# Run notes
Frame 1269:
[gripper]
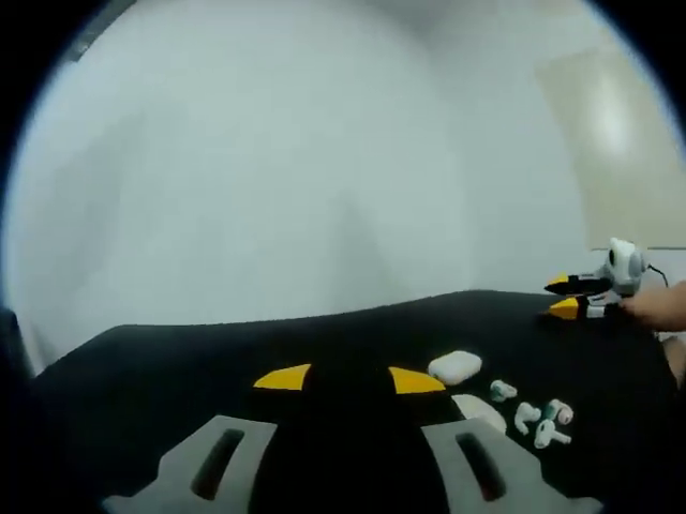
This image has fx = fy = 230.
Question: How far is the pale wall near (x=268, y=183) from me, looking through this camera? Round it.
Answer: I'd say 0.49 m.

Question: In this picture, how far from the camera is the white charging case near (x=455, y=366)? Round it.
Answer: About 0.20 m from the camera.

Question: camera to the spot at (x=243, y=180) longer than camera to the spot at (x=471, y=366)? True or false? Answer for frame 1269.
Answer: true

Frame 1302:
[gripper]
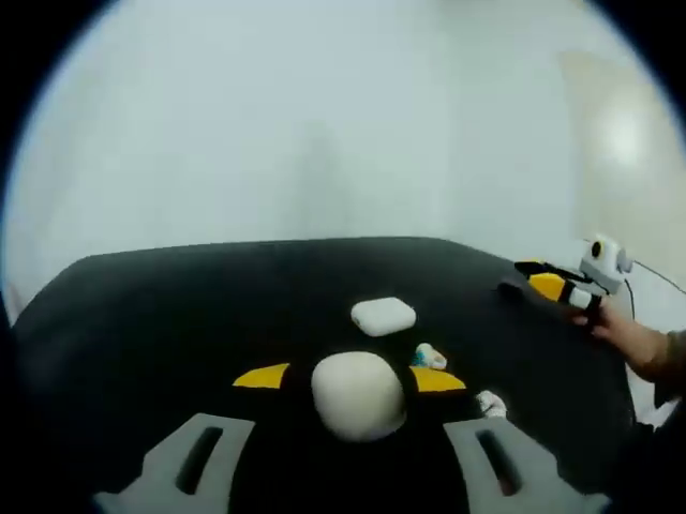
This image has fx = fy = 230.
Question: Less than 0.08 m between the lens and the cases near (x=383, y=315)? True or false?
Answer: false

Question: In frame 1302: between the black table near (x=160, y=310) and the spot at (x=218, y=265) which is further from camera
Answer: The spot at (x=218, y=265) is the farther one.

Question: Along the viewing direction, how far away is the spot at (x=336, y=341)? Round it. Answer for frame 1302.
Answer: It's roughly 0.18 m from the lens.

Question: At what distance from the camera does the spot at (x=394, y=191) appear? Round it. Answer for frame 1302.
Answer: About 0.69 m from the camera.

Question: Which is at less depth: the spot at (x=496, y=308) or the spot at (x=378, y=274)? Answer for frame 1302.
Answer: I'd say the spot at (x=496, y=308).

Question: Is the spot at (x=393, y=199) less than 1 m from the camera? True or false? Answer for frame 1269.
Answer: true

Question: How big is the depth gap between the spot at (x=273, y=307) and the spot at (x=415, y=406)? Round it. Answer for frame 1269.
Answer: Roughly 0.44 m farther from the camera.

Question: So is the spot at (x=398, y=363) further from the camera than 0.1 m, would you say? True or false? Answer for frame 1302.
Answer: true

